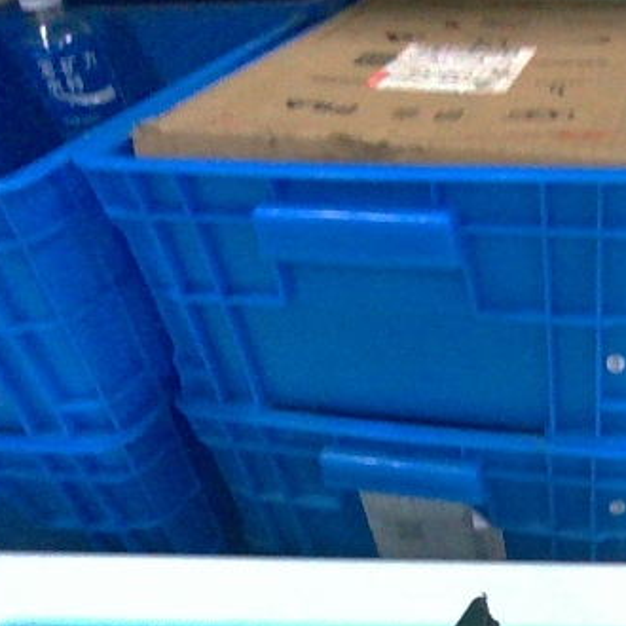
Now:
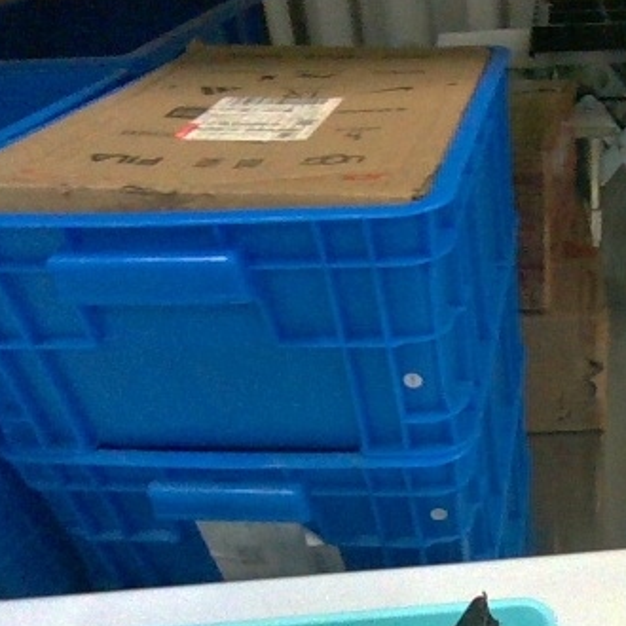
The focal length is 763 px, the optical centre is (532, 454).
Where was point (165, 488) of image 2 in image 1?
[337, 456]
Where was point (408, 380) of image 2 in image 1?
[611, 362]
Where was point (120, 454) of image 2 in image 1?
[295, 416]
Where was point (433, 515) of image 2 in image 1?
[612, 508]
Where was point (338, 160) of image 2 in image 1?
[546, 115]
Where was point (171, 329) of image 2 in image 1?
[366, 290]
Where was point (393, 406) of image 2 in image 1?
[591, 390]
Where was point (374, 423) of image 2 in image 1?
[565, 406]
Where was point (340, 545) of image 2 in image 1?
[505, 530]
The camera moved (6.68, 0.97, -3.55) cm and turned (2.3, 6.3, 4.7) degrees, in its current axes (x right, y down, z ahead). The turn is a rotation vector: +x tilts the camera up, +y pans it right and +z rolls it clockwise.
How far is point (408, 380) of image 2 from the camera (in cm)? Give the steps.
Match in image 1: (611, 362)
Lens distortion: small
Corrected for the turn = (611, 362) rotated by (-2.3, -6.3, -4.7) degrees = (520, 391)
Parallax in x = 520 − 408 = 112 px
Pixels from centre = 520 − 532 = -12 px
Depth = (focal length × move right − pixels from centre × move ahead) / parallax = (763 × 6.68 − (-12) × (-3.55)) / 112 = (5096.84 − 42.6) / 112 = 5054.24 / 112 = 45.1 cm
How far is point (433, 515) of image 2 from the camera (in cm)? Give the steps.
Match in image 1: (612, 508)
Lens distortion: small
Corrected for the turn = (612, 508) rotated by (-2.3, -6.3, -4.7) degrees = (533, 535)
Parallax in x = 533 − 433 = 100 px
Pixels from centre = 533 − 532 = 1 px
Depth = (focal length × move right − pixels from centre × move ahead) / parallax = (763 × 6.68 − 1 × (-3.55)) / 100 = (5096.84 − (-3.55)) / 100 = 5100.39 / 100 = 51.0 cm
